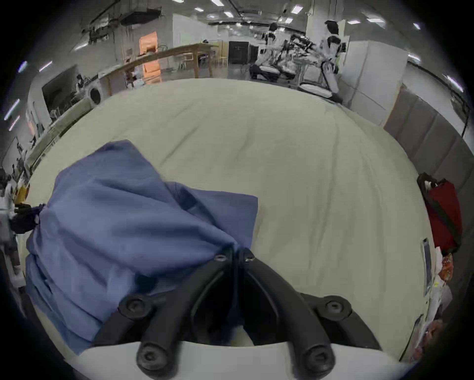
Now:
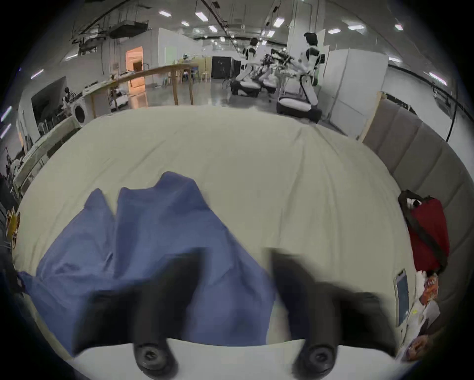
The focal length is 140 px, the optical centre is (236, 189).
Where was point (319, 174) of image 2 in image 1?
[350, 142]
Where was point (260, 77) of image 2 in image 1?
[279, 63]
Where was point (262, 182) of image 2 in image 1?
[306, 137]
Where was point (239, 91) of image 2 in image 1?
[258, 76]
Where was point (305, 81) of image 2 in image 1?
[326, 68]
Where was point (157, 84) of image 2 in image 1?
[173, 68]
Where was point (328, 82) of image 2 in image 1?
[348, 72]
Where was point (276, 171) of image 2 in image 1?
[316, 132]
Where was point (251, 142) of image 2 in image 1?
[288, 109]
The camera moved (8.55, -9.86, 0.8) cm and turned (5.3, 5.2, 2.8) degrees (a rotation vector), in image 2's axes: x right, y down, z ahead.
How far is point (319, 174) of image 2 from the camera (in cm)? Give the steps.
In image 1: (350, 142)
Lens distortion: too large to triangulate
Depth: about 40.9 cm
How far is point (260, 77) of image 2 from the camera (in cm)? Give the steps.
In image 1: (279, 63)
Lens distortion: too large to triangulate
Depth: about 330.8 cm
